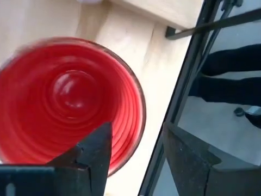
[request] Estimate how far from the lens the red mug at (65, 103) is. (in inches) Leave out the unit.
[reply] 7.1
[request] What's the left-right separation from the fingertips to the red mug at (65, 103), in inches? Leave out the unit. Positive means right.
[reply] -2.8
